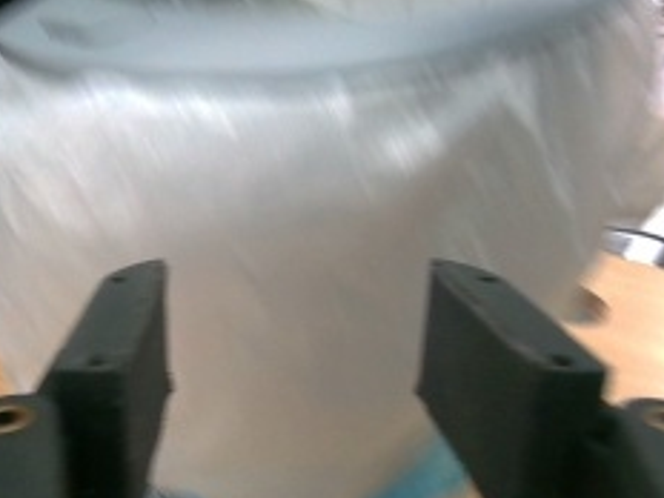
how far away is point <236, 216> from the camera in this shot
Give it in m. 0.132 m.
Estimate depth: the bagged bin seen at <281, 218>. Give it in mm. 135 mm.
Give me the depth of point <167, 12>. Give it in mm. 277 mm.
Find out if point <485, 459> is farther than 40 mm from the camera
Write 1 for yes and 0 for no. 1
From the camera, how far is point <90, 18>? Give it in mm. 170 mm.
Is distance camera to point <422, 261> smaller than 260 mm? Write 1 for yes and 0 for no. 1
